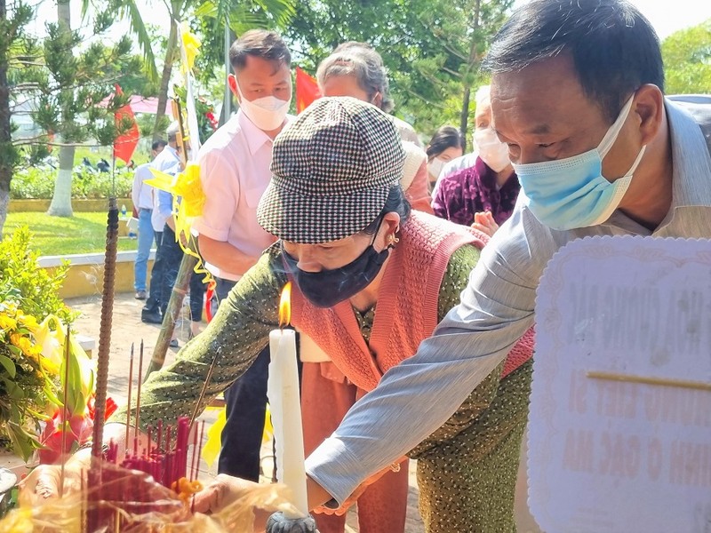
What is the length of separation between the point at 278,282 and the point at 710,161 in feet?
2.98

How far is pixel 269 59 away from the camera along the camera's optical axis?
11.2ft

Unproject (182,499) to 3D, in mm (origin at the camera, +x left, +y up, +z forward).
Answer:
(206, -277, 1036)

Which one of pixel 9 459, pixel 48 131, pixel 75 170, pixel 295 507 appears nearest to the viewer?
pixel 295 507

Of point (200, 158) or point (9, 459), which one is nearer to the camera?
point (9, 459)

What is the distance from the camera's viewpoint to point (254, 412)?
9.86ft

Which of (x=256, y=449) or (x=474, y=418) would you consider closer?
(x=474, y=418)

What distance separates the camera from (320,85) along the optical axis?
3.38 m

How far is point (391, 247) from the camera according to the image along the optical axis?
1.84m

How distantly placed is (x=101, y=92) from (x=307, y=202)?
14.0 feet

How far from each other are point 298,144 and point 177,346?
5467 mm

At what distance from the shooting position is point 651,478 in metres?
1.04

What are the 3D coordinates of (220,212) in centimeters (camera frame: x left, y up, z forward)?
(51, 20, 328)

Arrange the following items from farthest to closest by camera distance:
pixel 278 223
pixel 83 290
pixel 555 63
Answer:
pixel 83 290 → pixel 278 223 → pixel 555 63

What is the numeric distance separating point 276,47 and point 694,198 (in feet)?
7.83

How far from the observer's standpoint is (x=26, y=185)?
15.6 metres

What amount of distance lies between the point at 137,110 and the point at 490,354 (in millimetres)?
19216

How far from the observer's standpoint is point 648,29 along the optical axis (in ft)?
4.41

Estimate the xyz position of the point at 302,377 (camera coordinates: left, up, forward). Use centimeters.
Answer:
(16, -33, 263)

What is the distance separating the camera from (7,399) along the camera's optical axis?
1.85 metres

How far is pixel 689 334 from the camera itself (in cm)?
103

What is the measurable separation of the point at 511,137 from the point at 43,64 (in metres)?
5.34

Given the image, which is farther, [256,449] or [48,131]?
[48,131]
